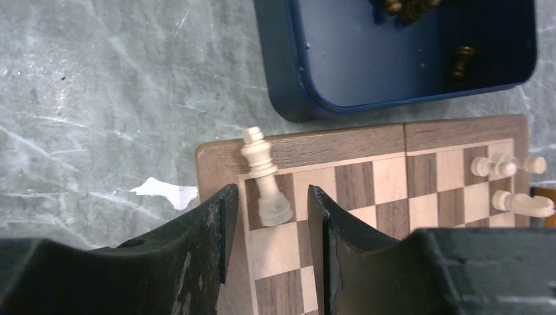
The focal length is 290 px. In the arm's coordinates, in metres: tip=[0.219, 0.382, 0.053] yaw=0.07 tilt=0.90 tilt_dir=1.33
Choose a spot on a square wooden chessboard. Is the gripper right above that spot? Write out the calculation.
Square wooden chessboard: pixel (391, 168)
Spot straight below the gripper: (265, 188)
Offset right in the image ≈ 0.095 m
Offset up in the image ≈ 0.007 m
Image right, in the arm's axes = (cos(yaw), sin(yaw)) = (cos(0.07), sin(0.07)) = (0.998, 0.070)
Image up, in the arm's axes = (-sin(yaw), cos(yaw)) = (-0.070, 0.998)
Move = offset right · image right + offset up · image up = 0.095 · (0.998, 0.070) + 0.007 · (-0.070, 0.998) = (0.094, 0.014) m
Target = tip + move = (0.219, 0.382) + (0.094, 0.014) = (0.313, 0.396) m
Distance to move = √(0.094² + 0.014²) = 0.095 m
Lined up (within 0.02 m)? 0.095 ≥ 0.02, so no
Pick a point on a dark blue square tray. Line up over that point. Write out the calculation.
Dark blue square tray: pixel (354, 62)
Spot straight below the gripper: (265, 188)
Offset right in the image ≈ 0.078 m
Offset up in the image ≈ 0.087 m
Image right, in the arm's axes = (cos(yaw), sin(yaw)) = (cos(0.07), sin(0.07)) = (0.998, 0.070)
Image up, in the arm's axes = (-sin(yaw), cos(yaw)) = (-0.070, 0.998)
Move = offset right · image right + offset up · image up = 0.078 · (0.998, 0.070) + 0.087 · (-0.070, 0.998) = (0.072, 0.092) m
Target = tip + move = (0.219, 0.382) + (0.072, 0.092) = (0.291, 0.474) m
Distance to move = √(0.072² + 0.092²) = 0.117 m
Lined up before the move (within 0.02 m)? 0.117 ≥ 0.02, so no
